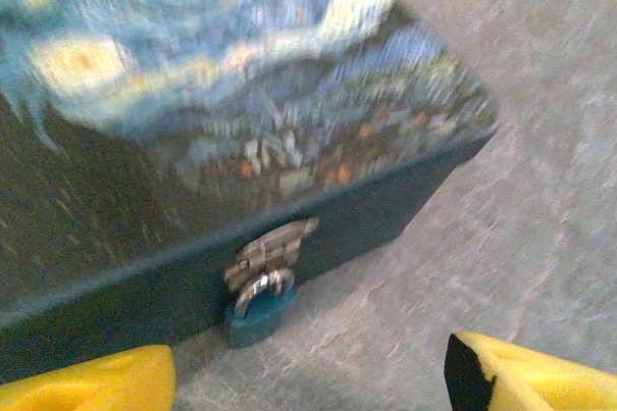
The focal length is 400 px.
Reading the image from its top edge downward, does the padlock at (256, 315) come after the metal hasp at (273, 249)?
yes
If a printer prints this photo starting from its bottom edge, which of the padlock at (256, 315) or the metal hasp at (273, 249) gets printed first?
the padlock
